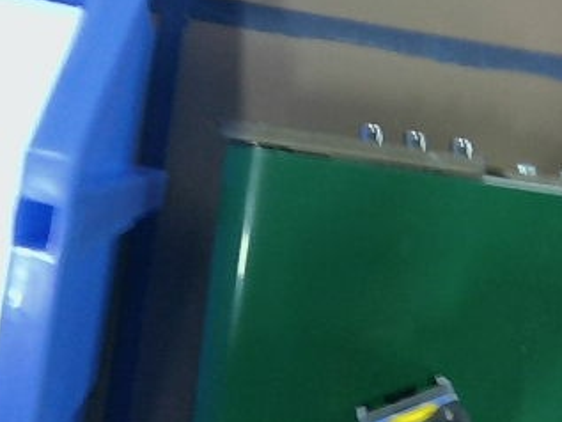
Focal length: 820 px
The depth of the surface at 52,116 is 19cm.
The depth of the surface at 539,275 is 25cm.
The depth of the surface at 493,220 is 25cm.
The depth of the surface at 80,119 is 19cm.
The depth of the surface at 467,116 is 32cm.
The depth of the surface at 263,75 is 32cm.
